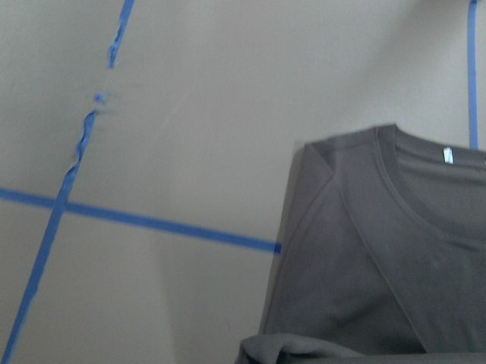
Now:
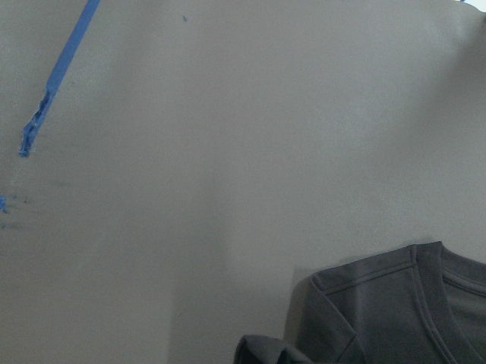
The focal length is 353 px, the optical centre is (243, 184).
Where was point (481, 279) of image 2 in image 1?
[423, 149]
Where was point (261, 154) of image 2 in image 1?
[272, 66]
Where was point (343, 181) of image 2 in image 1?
[330, 85]
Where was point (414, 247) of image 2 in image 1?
[376, 128]
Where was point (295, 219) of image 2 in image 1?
[295, 109]
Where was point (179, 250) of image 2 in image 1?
[219, 127]
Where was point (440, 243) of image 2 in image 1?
[394, 125]
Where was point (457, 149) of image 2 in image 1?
[414, 63]
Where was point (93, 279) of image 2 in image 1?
[165, 144]
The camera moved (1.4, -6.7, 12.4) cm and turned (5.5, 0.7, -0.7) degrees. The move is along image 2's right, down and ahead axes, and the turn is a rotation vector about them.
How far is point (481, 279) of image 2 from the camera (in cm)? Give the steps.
In image 1: (423, 149)
Lens distortion: small
Corrected for the turn = (423, 149) rotated by (-5.5, -0.7, 0.7) degrees = (417, 185)
Shift in y = 185 − 279 = -94 px
Pixels from centre = 185 − 184 = 1 px
Depth = (focal length × move down − pixels from centre × move ahead) ÷ shift = (353 × (-6.7) − 1 × 12.4) ÷ (-94) = (-2365.1 − 12.4) ÷ (-94) = -2377.5 ÷ (-94) = 25.3 cm
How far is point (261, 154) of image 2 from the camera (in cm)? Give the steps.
In image 1: (272, 66)
Lens distortion: small
Corrected for the turn = (272, 66) rotated by (-5.5, -0.7, 0.7) degrees = (268, 103)
Shift in y = 103 − 154 = -51 px
Pixels from centre = 103 − 184 = -81 px
Depth = (focal length × move down − pixels from centre × move ahead) ÷ shift = (353 × (-6.7) − (-81) × 12.4) ÷ (-51) = (-2365.1 − (-1004.4)) ÷ (-51) = -1360.7 ÷ (-51) = 26.7 cm
